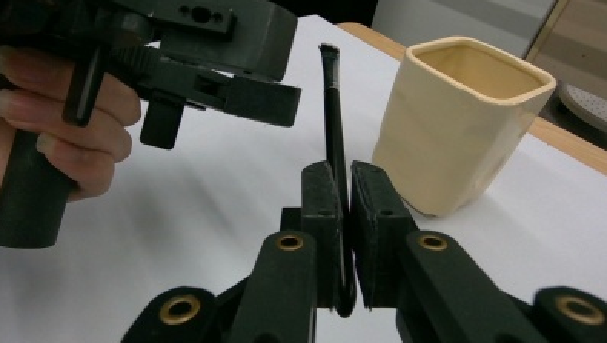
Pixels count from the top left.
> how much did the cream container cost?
can't tell from the photo
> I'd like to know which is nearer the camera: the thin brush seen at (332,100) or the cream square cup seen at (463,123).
Pretty sure it's the thin brush.
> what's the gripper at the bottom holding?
it's holding a thin black brush between its jaws.
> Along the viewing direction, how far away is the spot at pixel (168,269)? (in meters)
That's 0.210m.
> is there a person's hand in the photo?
yes, there's a hand on the left side.
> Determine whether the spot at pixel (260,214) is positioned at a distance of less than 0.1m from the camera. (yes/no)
no
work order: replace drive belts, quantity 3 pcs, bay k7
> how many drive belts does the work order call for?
3 pcs
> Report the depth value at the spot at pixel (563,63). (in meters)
I'd say 1.166m.
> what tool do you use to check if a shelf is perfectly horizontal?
a spirit level
